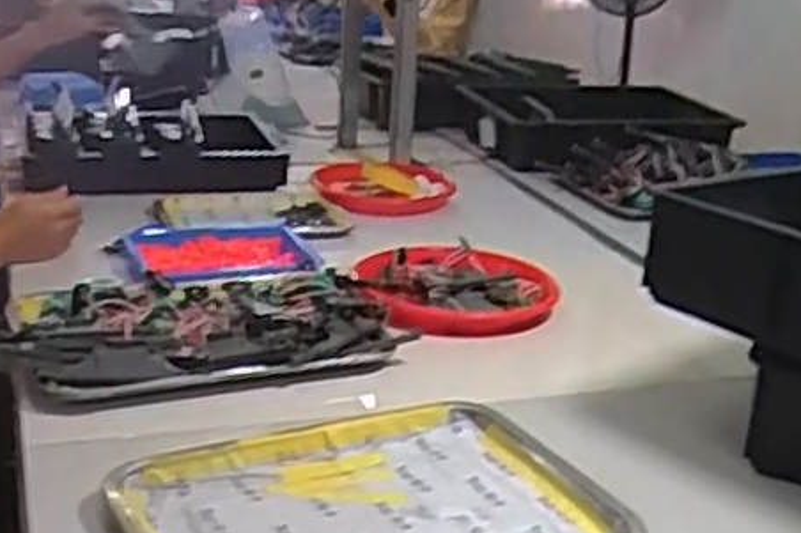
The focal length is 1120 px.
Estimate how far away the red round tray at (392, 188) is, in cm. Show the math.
Edge pixels: (314, 188), (456, 188)
Actual size ≈ 21.6 cm
Size in the image = 456 - 314 = 142 px
Depth = focal length × actual size / size in the image = 1120 × 21.6 / 142 = 170.4 cm
